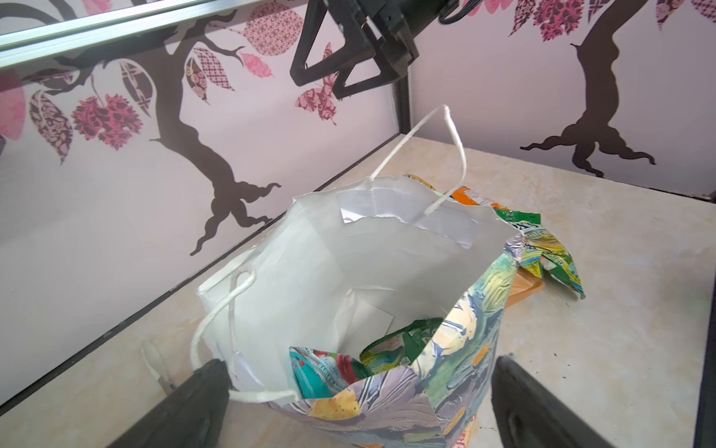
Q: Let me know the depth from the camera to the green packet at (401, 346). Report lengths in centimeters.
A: 36.5
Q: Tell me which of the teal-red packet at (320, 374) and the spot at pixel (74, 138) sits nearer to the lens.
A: teal-red packet at (320, 374)
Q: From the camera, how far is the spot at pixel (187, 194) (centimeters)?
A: 56.8
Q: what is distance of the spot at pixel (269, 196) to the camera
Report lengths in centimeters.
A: 70.0
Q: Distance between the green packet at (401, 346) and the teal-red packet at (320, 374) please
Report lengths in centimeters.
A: 12.4
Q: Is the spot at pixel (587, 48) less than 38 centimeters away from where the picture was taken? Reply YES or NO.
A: NO.
